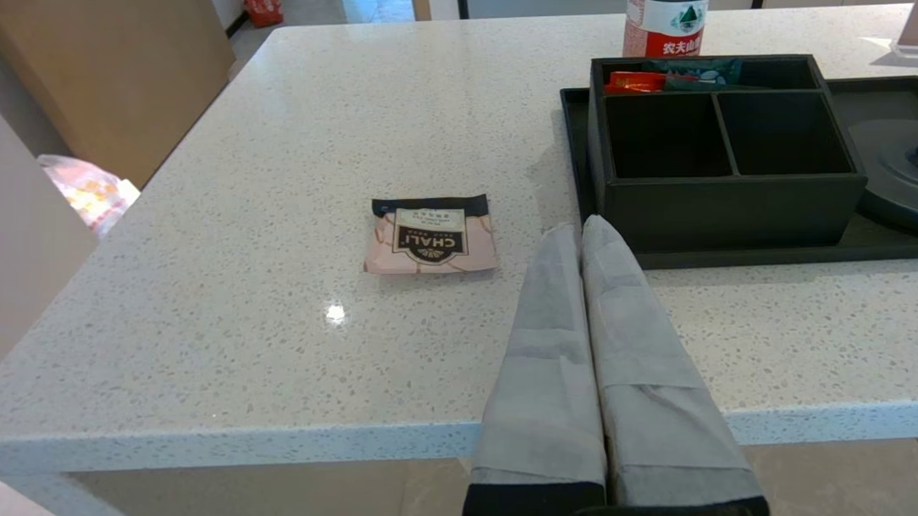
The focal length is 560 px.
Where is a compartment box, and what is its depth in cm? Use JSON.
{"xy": [724, 169], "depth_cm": 35.9}
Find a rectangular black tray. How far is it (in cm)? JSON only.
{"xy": [893, 97], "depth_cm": 53.7}
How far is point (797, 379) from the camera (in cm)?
31.6
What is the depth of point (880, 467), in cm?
115.1
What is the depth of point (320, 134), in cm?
51.8
